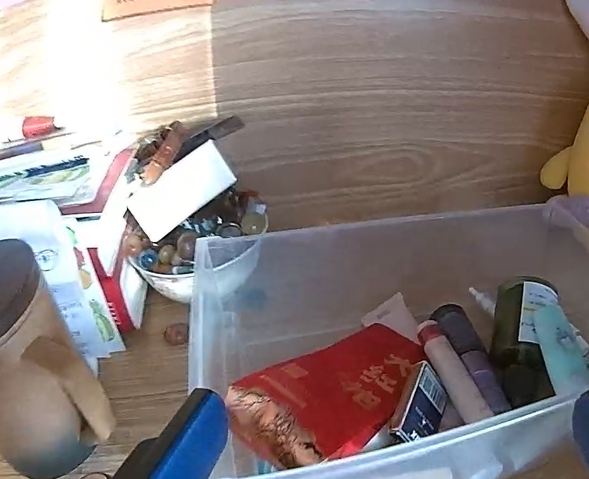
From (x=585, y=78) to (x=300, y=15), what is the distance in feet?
0.944

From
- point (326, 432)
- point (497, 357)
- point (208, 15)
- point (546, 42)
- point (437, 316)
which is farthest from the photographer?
point (546, 42)

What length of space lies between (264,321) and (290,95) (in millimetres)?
176

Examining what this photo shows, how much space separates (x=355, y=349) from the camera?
23.8 cm

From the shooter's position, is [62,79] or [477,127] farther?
[477,127]

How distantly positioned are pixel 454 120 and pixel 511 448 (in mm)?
292

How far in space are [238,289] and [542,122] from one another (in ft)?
1.077

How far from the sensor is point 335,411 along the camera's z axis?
181 millimetres

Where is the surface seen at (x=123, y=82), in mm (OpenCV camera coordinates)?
(-141, -123, 313)

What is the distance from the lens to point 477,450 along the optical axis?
0.150m

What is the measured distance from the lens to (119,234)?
28.7cm

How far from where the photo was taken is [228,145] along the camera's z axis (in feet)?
1.154

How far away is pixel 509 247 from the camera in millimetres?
295

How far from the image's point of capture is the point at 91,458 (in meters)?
0.223

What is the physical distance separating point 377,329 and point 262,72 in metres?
0.212

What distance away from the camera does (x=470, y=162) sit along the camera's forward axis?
388 millimetres

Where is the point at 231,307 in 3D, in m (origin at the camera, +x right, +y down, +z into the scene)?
(-0.044, 0.045, 0.293)

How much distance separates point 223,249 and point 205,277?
0.031 meters

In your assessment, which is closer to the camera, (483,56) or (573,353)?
(573,353)

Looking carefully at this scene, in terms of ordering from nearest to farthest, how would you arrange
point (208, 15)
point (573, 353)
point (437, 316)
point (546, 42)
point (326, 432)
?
point (326, 432), point (573, 353), point (437, 316), point (208, 15), point (546, 42)

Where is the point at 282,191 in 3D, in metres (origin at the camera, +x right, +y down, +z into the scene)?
(-0.011, -0.042, 0.379)

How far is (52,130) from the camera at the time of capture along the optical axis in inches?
11.67

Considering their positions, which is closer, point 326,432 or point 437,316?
point 326,432
